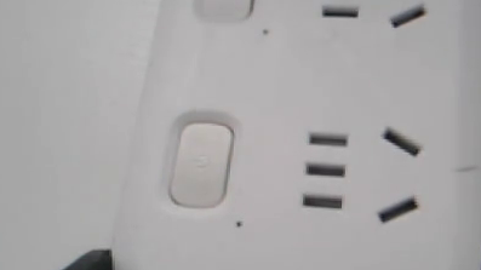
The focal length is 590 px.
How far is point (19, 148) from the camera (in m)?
0.157
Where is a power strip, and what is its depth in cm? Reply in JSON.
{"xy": [302, 202], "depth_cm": 11.3}
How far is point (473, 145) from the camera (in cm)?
11.4
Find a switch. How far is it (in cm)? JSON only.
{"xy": [200, 174], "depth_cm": 11.7}
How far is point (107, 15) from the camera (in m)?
0.169
